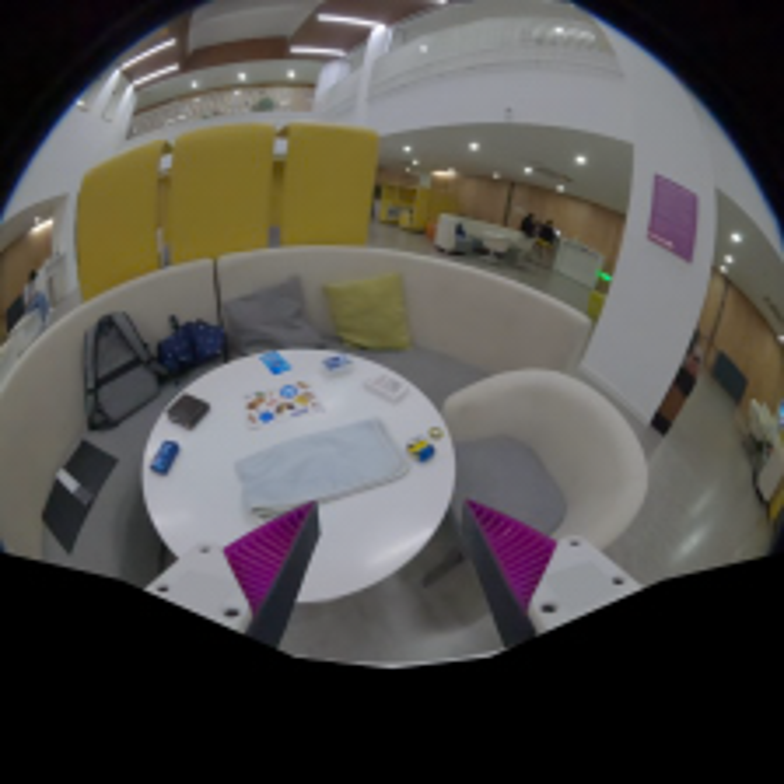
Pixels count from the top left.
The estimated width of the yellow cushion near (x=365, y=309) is 14.3 in.
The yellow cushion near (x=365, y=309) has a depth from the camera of 59.5 in.
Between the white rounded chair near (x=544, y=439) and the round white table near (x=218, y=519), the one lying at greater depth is the white rounded chair.
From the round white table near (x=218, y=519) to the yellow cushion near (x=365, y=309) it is 48.3 in.
